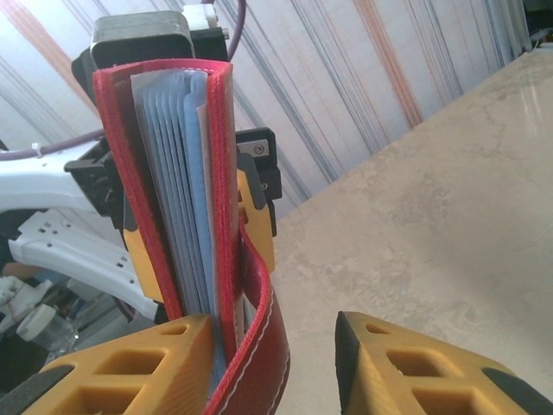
hey which is further back, the spot at pixel column 453, row 230 or the spot at pixel column 287, row 113
spot at pixel column 287, row 113
Depth check: is the spot at pixel column 493, row 71 in front of the spot at pixel column 54, row 131 from the camera's point of view? Return a boolean.
false
Along the viewing direction, how far away is the spot at pixel column 371, row 319? Measure in centimeters. Leave out the unit.
8.5
